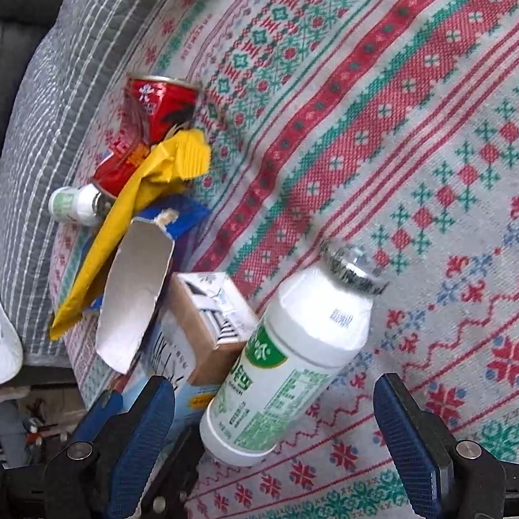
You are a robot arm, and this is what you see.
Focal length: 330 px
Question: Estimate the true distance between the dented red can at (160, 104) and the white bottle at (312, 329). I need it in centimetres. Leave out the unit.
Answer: 15.4

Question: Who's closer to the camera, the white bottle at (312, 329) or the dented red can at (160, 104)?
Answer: white bottle

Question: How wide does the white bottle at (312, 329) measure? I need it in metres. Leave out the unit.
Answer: 0.033

